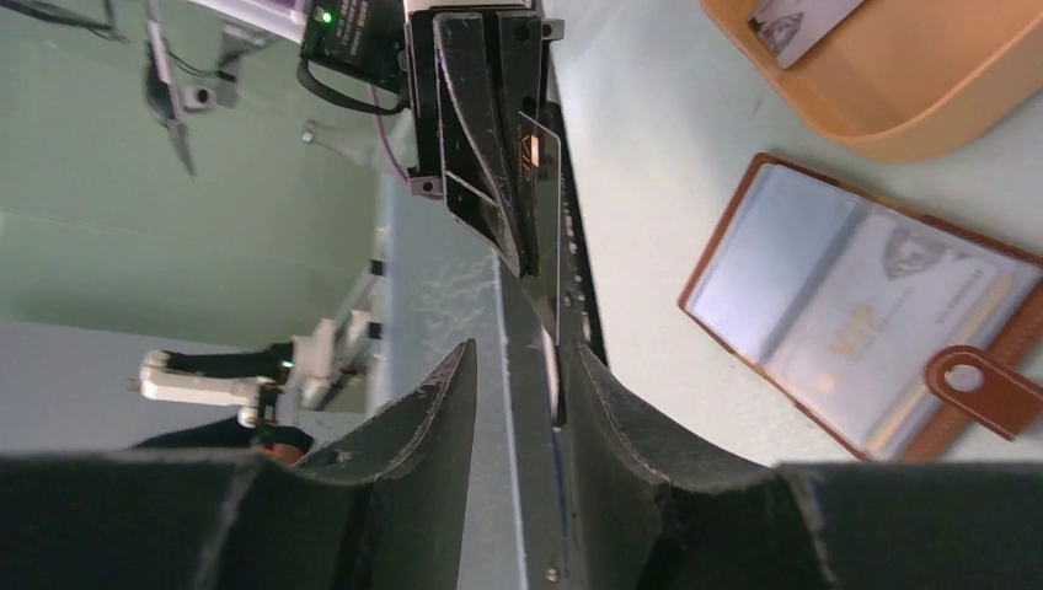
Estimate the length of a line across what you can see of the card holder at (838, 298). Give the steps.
Actual size ≈ 10.3 cm
Edge pixels: (831, 432), (914, 210)
Size in pixels = √((914 − 831)² + (432 − 210)²) = 237 px
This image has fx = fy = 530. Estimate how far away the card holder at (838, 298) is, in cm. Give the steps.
Distance from the camera = focal length × actual size ÷ size in pixels = 530 × 10.3 ÷ 237 = 23.0 cm
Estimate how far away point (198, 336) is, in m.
1.886
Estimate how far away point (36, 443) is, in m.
1.522
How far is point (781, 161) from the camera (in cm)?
28.8
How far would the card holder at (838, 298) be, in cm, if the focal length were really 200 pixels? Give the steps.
Distance from the camera = focal length × actual size ÷ size in pixels = 200 × 10.3 ÷ 237 = 8.7 cm
